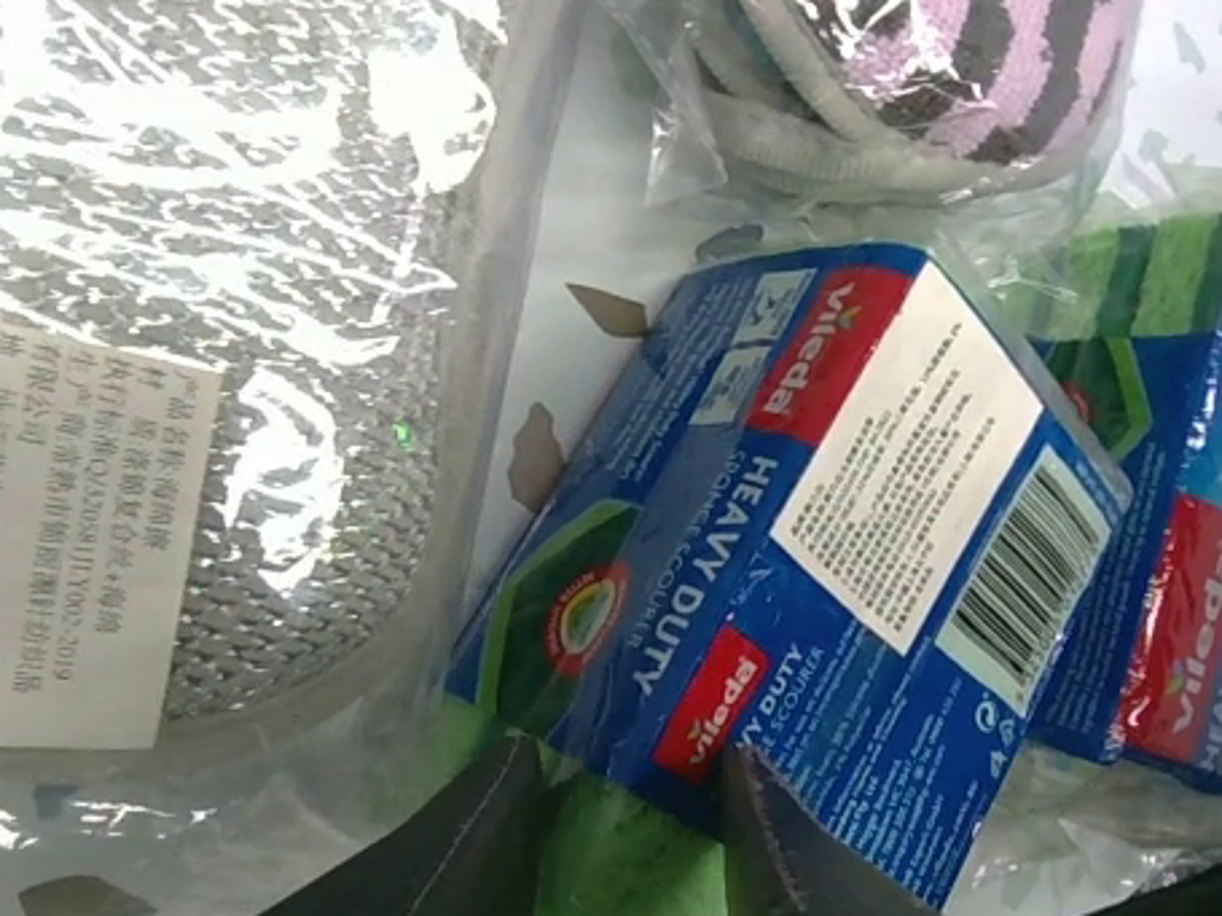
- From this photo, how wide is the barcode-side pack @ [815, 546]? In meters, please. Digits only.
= 0.09
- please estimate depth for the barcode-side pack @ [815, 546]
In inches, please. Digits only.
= 6
